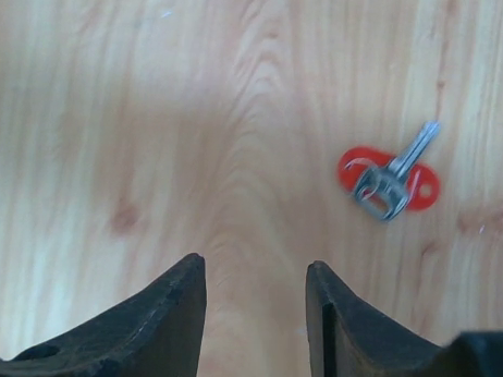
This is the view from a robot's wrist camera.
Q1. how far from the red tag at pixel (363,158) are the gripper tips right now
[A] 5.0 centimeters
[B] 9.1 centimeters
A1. [B] 9.1 centimeters

